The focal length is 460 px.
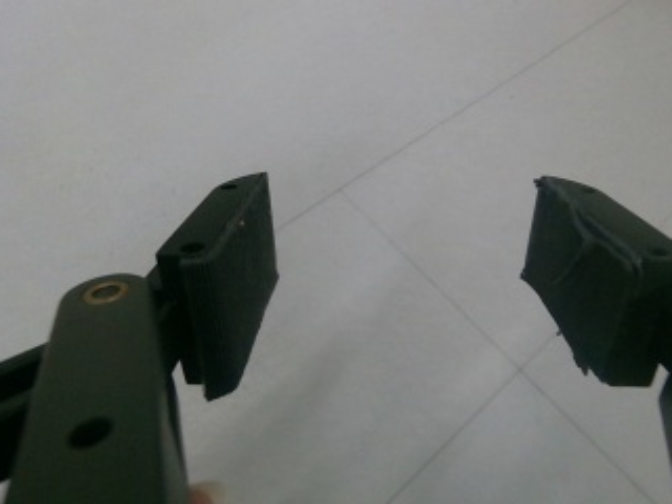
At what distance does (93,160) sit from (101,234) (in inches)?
1.43

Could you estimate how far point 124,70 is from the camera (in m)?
0.214

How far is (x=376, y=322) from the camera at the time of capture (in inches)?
5.97

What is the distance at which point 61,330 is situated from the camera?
0.072 meters

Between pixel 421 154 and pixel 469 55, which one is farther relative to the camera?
pixel 469 55

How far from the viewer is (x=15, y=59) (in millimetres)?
218

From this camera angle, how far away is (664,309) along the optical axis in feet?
0.241

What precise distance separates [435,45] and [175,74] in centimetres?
12.4

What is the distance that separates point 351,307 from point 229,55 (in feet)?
0.458

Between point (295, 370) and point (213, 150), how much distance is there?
0.322ft

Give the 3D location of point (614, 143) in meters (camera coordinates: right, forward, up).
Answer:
(0.120, 0.187, 0.047)

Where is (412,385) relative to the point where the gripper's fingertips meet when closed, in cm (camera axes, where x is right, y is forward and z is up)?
(1.1, 3.4, -4.6)

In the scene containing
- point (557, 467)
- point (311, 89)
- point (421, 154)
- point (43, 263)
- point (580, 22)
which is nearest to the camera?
point (557, 467)

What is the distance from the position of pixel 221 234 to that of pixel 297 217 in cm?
8.7

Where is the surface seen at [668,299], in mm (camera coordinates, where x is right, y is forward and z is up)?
(57, 73, -8)

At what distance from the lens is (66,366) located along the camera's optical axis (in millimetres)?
65

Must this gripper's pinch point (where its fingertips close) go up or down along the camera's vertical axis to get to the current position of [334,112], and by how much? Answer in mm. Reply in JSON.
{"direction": "up", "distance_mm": 56}

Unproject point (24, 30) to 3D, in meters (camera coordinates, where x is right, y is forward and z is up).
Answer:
(-0.148, 0.229, 0.106)

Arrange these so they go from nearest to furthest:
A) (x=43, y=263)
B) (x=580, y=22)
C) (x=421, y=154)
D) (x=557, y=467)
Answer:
(x=557, y=467) < (x=43, y=263) < (x=421, y=154) < (x=580, y=22)

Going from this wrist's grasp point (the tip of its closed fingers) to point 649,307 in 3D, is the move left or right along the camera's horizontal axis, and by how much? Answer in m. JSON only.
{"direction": "right", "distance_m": 0.040}

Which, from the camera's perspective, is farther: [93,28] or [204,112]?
[93,28]

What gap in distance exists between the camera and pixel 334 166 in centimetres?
18.4

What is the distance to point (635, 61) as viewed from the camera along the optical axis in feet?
0.696

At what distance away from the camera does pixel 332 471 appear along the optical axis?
131 millimetres

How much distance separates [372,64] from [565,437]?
0.572ft

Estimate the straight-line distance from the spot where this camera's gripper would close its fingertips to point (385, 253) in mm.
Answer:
58

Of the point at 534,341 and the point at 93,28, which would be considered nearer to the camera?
the point at 534,341
